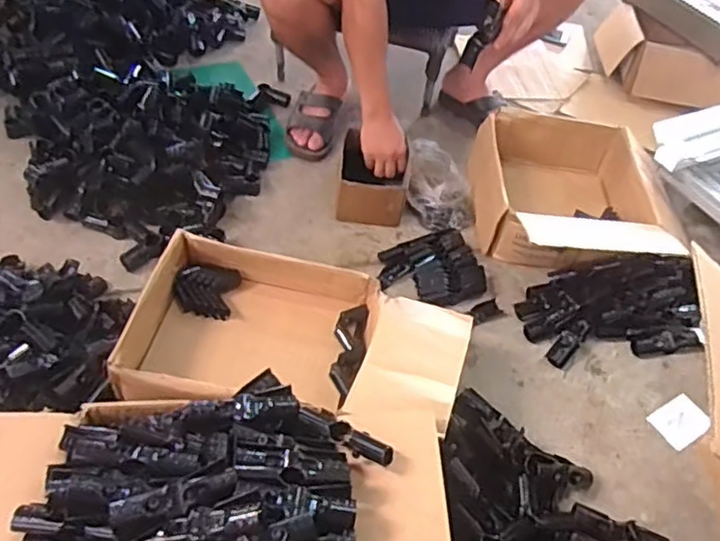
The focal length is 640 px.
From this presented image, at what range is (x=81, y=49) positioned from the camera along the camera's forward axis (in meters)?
1.423

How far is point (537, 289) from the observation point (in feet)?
3.852

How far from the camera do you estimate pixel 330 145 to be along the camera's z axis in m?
1.397

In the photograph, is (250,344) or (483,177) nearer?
(250,344)

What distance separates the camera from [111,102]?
1262 millimetres

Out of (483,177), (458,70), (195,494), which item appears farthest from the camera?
(458,70)

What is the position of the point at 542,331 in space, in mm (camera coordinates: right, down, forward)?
(317, 106, 1115)

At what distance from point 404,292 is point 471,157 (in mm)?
390

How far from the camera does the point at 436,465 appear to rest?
759 mm

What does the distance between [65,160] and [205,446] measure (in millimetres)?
725

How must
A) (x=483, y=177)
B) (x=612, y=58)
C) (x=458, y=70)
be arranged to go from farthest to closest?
(x=612, y=58), (x=458, y=70), (x=483, y=177)

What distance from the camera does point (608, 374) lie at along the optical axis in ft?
3.577

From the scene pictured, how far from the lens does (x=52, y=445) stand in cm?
73.3

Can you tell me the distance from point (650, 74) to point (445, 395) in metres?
1.207

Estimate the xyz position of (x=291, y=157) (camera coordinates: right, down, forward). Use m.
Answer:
(-0.147, -0.243, 1.371)

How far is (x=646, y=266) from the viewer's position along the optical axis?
3.741 ft

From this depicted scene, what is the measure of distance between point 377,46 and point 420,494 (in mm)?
817

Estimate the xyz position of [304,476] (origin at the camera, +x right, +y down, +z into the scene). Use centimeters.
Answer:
(-6.1, 22.6, 70.2)

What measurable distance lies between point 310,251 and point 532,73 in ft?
2.832

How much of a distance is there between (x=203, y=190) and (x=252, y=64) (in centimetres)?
55.5

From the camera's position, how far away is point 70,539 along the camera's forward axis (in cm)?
63.8

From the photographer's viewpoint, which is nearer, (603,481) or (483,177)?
(603,481)

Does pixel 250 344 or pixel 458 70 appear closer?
pixel 250 344
